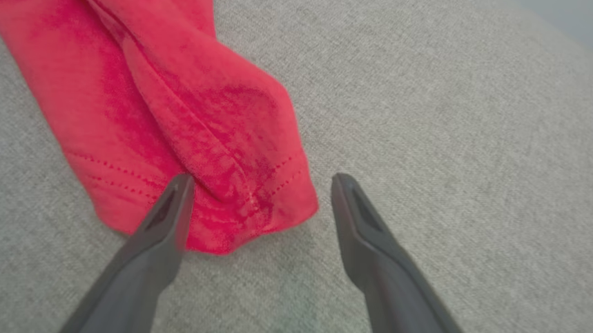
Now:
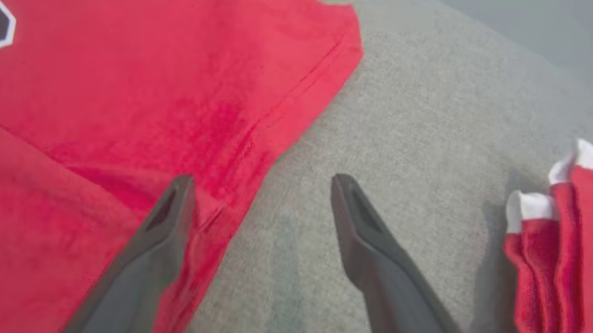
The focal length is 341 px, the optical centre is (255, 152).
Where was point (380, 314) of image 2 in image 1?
on the gripper
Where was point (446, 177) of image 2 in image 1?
out of view
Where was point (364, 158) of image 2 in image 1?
[575, 124]
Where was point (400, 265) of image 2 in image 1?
on the gripper
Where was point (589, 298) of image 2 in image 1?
out of view
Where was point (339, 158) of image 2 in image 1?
[558, 119]
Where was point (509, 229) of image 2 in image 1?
out of view
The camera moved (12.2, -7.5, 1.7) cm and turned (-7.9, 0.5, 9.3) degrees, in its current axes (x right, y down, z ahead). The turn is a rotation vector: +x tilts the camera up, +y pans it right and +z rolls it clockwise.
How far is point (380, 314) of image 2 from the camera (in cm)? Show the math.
Same point in image 1: it moves with the camera, so can't triangulate
Estimated depth: about 7.0 cm
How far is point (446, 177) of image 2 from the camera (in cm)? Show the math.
Same point in image 1: out of view, so can't triangulate
Estimated depth: about 17.4 cm
